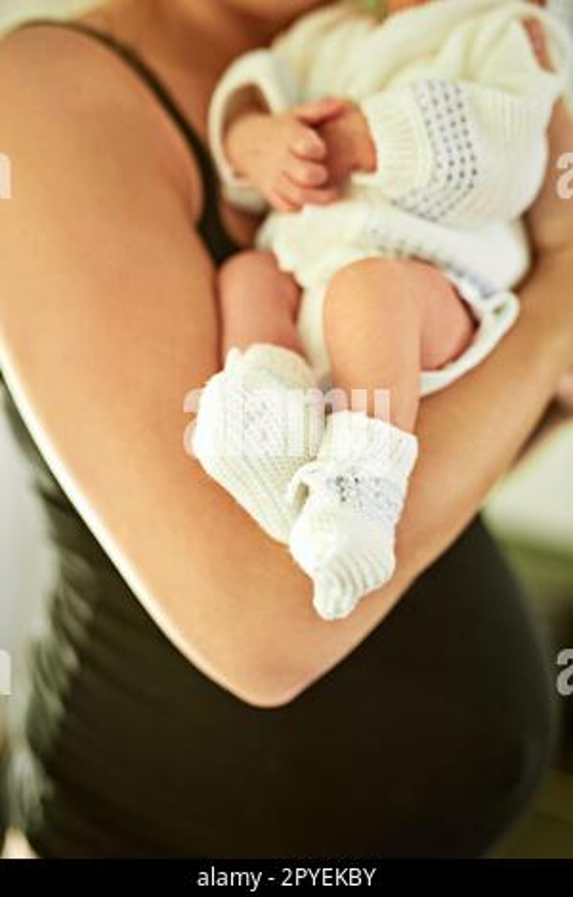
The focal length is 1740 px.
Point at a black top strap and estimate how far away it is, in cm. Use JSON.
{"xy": [182, 125], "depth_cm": 80.6}
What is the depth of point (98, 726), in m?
0.907
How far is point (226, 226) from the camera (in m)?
0.824
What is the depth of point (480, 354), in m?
0.794
